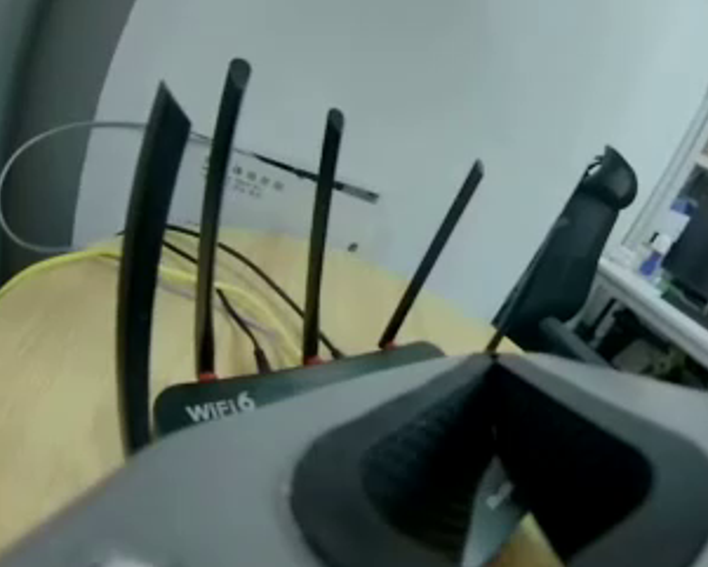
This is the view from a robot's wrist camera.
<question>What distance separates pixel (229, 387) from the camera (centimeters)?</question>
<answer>23.5</answer>
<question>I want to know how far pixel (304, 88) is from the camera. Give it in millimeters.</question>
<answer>417</answer>
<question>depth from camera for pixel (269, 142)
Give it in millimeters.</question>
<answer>454</answer>
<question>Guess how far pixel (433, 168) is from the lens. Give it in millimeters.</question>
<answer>554</answer>
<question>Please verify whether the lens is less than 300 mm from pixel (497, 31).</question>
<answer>No</answer>
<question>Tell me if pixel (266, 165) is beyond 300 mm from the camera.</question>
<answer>Yes</answer>
